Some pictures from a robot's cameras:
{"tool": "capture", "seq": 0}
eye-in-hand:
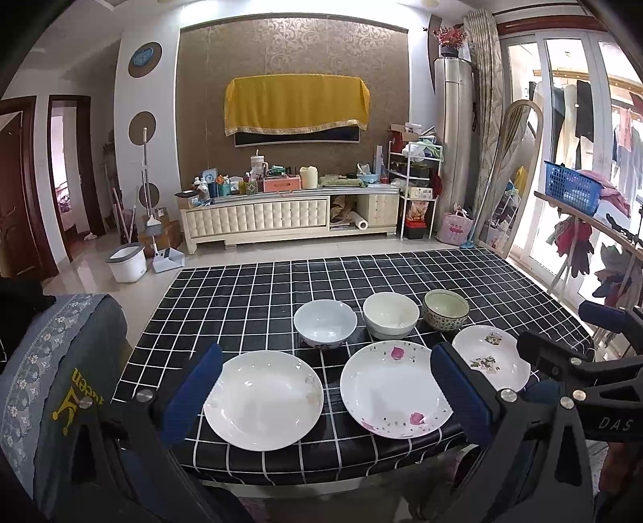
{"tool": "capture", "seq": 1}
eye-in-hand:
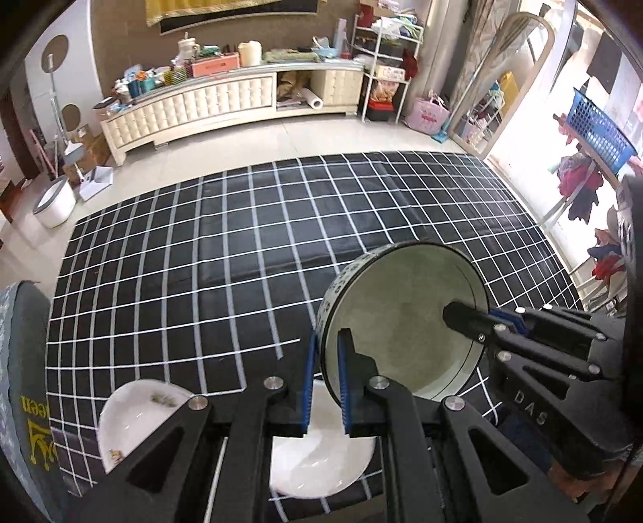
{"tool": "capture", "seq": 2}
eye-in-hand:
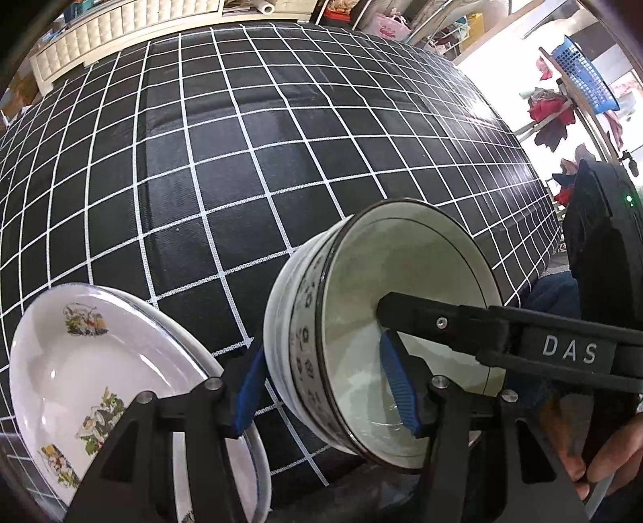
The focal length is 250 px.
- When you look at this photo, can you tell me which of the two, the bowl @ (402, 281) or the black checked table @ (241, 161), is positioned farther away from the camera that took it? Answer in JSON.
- {"value": "black checked table"}
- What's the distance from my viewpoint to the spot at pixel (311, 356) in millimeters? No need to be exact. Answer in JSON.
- {"value_mm": 68}
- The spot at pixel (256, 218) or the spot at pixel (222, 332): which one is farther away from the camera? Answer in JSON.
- {"value": "spot at pixel (256, 218)"}
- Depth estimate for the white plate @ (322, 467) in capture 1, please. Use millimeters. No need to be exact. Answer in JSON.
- {"value_mm": 191}
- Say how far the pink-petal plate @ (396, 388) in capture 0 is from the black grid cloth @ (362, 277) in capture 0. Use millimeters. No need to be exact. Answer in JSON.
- {"value_mm": 335}
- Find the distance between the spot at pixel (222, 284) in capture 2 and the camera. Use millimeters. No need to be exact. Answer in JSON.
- {"value_mm": 142}
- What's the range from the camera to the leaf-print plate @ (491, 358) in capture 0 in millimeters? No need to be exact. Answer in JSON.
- {"value_mm": 359}
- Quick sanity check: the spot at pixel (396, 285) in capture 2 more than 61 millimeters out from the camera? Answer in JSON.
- {"value": true}
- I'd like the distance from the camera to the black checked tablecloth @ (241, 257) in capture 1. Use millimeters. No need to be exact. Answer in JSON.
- {"value_mm": 322}
